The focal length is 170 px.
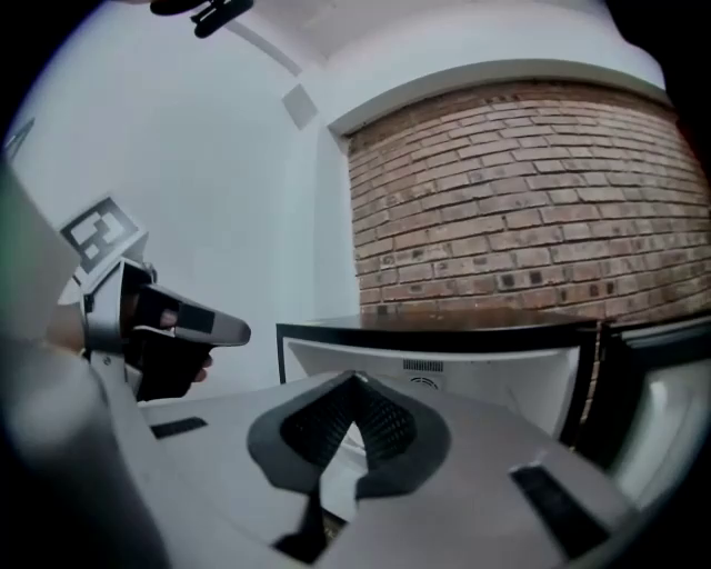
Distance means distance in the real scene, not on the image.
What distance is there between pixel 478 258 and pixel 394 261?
264mm

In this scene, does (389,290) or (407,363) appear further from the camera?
(389,290)

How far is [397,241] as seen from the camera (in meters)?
0.567

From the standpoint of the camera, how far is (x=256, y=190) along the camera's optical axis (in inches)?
19.88

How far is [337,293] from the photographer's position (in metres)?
0.576

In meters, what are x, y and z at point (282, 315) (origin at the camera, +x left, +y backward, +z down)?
(0.257, -0.549, 0.101)

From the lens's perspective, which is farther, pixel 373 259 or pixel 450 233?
pixel 373 259

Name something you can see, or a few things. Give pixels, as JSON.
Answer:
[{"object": "fridge", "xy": [444, 361]}]

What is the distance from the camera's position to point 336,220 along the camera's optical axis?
62.0cm

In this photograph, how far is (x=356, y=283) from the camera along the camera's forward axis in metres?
0.641

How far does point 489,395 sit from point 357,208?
0.751 metres

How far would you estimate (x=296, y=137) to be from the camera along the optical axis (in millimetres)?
669

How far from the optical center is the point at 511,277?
36.6 centimetres

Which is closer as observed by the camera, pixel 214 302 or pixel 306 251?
pixel 214 302

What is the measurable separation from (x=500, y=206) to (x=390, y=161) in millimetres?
462

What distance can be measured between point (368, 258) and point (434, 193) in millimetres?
333

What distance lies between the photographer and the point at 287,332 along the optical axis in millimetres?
259

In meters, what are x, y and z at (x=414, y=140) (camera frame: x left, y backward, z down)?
(-0.242, -0.549, -0.607)
